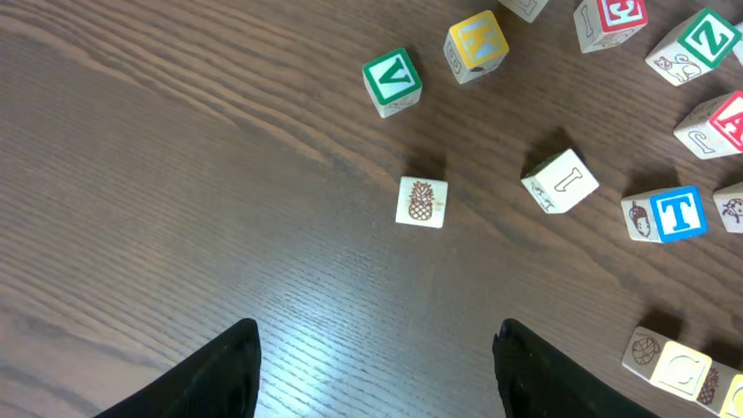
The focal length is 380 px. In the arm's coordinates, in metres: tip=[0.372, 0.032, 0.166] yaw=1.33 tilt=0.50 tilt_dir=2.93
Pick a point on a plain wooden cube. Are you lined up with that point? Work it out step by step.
Plain wooden cube: at (561, 181)
Going straight down, the gripper lands at: (376, 268)
Error right in the image ≈ 0.115 m
Error up in the image ≈ 0.058 m
Image right, in the arm's axes = (cos(yaw), sin(yaw)) = (cos(1.33), sin(1.33)) = (0.238, 0.971)
Image up, in the arm's axes = (-sin(yaw), cos(yaw)) = (-0.971, 0.238)
Move = error right × image right + error up × image up = 0.115 × (0.238, 0.971) + 0.058 × (-0.971, 0.238) = (-0.029, 0.125) m
New position = tip + move = (0.372, 0.032) + (-0.029, 0.125) = (0.343, 0.157) m
Distance to move = √((-0.029)² + 0.125²) = 0.128 m
Lined up (within 0.02 m)? 0.128 ≥ 0.02, so no
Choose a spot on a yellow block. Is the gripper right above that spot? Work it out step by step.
Yellow block: at (476, 33)
Going straight down, the gripper lands at: (376, 268)
Error right in the image ≈ 0.062 m
Error up in the image ≈ 0.153 m
Image right, in the arm's axes = (cos(yaw), sin(yaw)) = (cos(1.33), sin(1.33)) = (0.238, 0.971)
Image up, in the arm's axes = (-sin(yaw), cos(yaw)) = (-0.971, 0.238)
Move = error right × image right + error up × image up = 0.062 × (0.238, 0.971) + 0.153 × (-0.971, 0.238) = (-0.134, 0.097) m
New position = tip + move = (0.372, 0.032) + (-0.134, 0.097) = (0.238, 0.129) m
Distance to move = √((-0.134)² + 0.097²) = 0.165 m
Lined up (within 0.02 m)? 0.165 ≥ 0.02, so no
